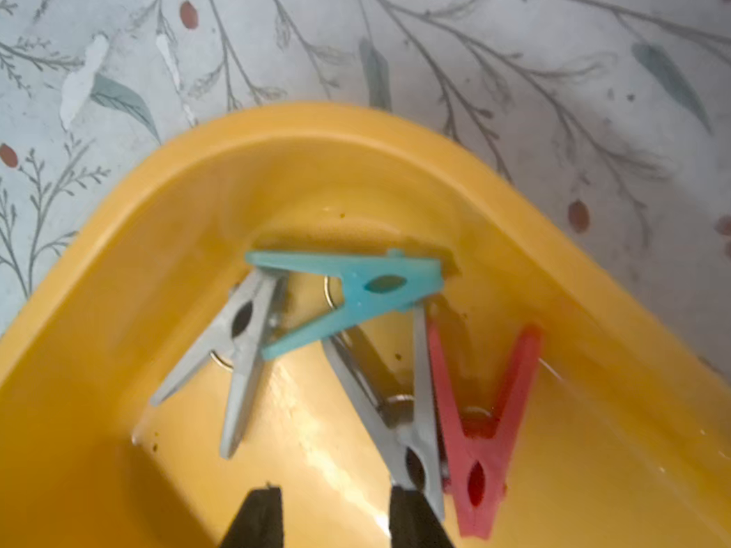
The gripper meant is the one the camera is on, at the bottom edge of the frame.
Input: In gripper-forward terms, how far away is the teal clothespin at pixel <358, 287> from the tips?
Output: 4.9 centimetres.
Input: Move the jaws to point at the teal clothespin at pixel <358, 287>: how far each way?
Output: Right by 0.6 centimetres, then up by 2.2 centimetres.
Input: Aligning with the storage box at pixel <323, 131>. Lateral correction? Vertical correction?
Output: Left by 0.2 centimetres, then up by 7.0 centimetres.
